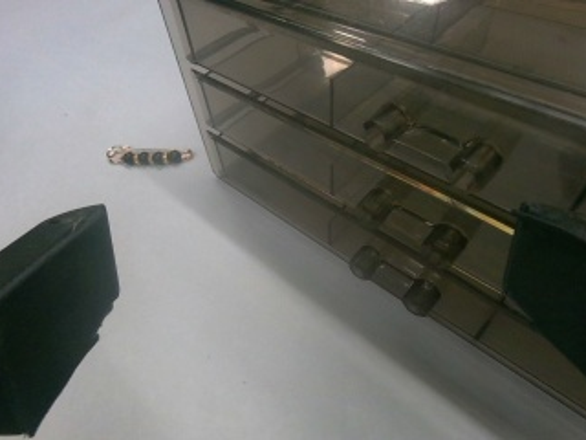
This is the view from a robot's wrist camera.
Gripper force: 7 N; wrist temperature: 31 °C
[request] What's the distance from my viewpoint to the spot at 165,222?
[reply] About 0.208m.
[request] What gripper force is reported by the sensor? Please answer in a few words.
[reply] 7 N.
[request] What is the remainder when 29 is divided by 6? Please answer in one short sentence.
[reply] The remainder when 29 is divided by 6 is 5.
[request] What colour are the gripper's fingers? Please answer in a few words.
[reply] Black or very dark.
[request] In this image, which is closer: the stacked drawers at 405,224 or the pin at 149,156?
[reply] The stacked drawers.
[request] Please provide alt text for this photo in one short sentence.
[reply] Two gripper fingers are positioned near a translucent drawer unit, with a small ornamental item lying beside it.
[request] Please tell me the depth of the spot at 182,363 as seen from the camera.
[reply] About 0.161m.
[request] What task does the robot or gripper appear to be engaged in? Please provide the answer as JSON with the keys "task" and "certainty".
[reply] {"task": "manipulating a small set of drawers or a small ornamental item beside it", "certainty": "low"}
